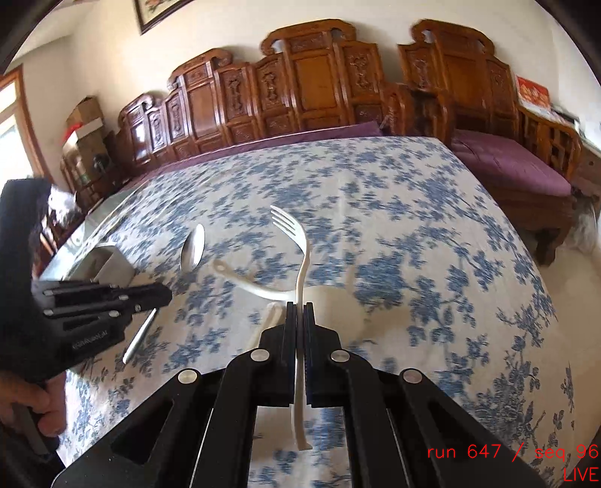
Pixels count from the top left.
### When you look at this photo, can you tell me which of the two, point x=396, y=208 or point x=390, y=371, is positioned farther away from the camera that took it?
point x=396, y=208

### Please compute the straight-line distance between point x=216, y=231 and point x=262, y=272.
roughly 129 mm

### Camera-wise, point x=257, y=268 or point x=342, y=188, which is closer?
point x=257, y=268

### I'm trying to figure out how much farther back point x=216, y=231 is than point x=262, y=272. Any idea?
roughly 82 mm

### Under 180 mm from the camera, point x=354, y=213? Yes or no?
no

